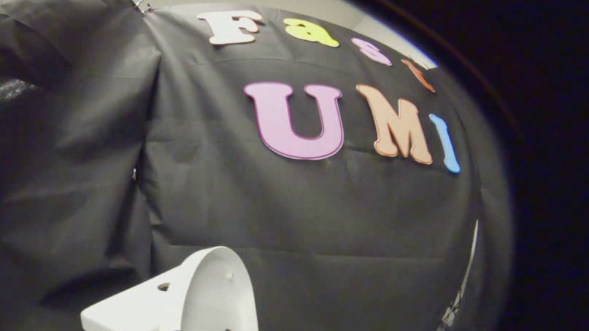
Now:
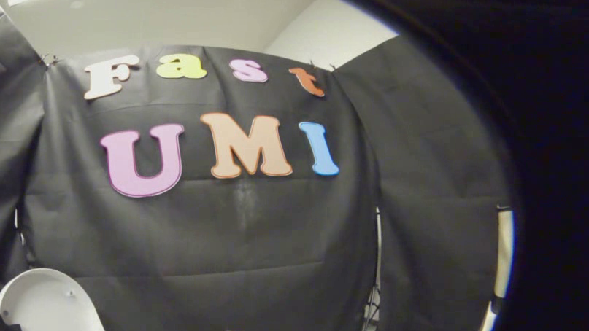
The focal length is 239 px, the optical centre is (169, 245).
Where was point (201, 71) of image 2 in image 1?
[333, 41]
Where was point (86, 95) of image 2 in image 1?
[211, 40]
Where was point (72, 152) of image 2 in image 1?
[204, 98]
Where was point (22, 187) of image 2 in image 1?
[143, 132]
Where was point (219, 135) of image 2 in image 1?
[376, 109]
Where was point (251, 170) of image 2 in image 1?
[404, 153]
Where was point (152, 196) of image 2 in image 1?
[312, 160]
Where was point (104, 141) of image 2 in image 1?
[248, 90]
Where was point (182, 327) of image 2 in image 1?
[317, 312]
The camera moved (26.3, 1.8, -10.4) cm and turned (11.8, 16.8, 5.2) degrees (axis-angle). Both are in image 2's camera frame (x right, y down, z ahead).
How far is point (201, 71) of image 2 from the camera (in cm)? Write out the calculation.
Same point in image 1: (333, 41)
Lens distortion: too large to triangulate
Depth ~ 77.5 cm
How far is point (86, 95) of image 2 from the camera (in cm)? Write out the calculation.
Same point in image 1: (211, 40)
Lens distortion: too large to triangulate
Depth ~ 79.2 cm
